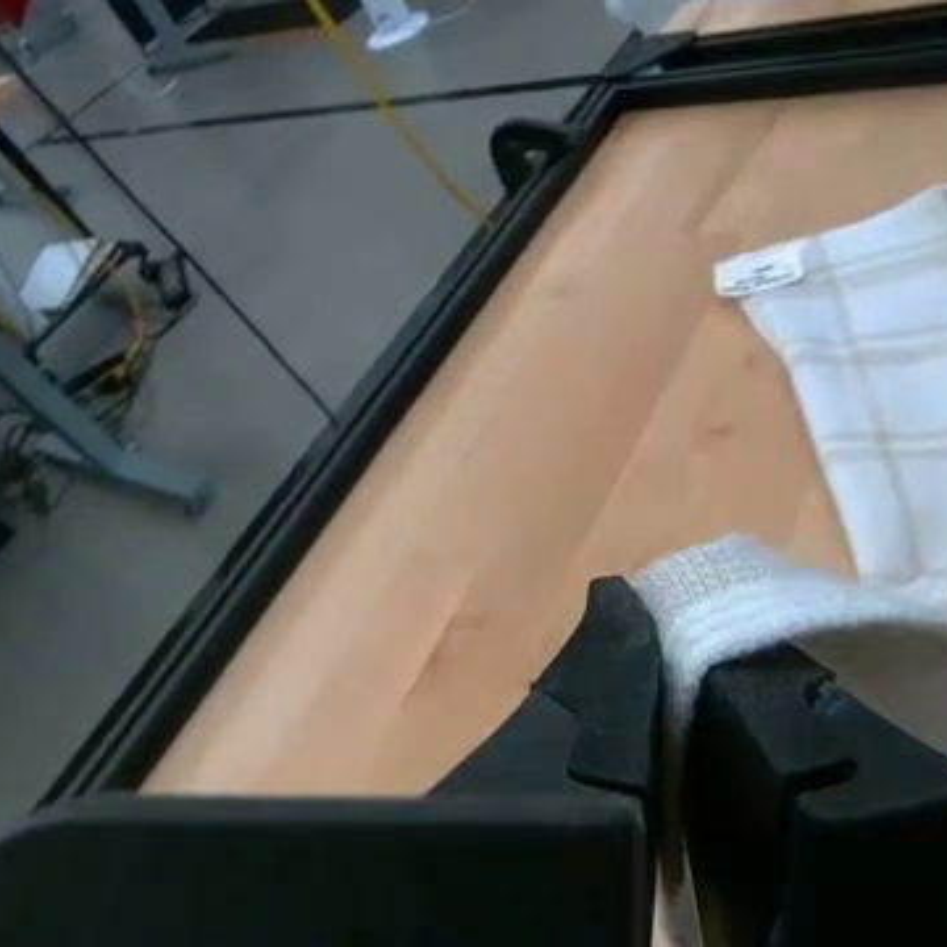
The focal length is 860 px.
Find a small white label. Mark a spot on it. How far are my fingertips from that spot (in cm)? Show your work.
Where the fingertips would meet: at (648, 632), depth ≈ 11.0 cm
Small white label: at (766, 269), depth ≈ 50.3 cm
Forward = object depth − fingertip depth = 50.3 − 11.0 = 39.3 cm
Right of the fingertips ≈ 10.6 cm
Down from the fingertips ≈ -14.5 cm
Total distance = √(forward² + right² + down²) = √(39.3² + 10.6² + (-14.5)²) = 43.2 cm
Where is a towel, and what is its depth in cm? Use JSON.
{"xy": [735, 585], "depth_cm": 9.9}
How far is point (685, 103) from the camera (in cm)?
66.5
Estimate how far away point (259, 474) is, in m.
2.068
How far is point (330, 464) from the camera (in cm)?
49.9
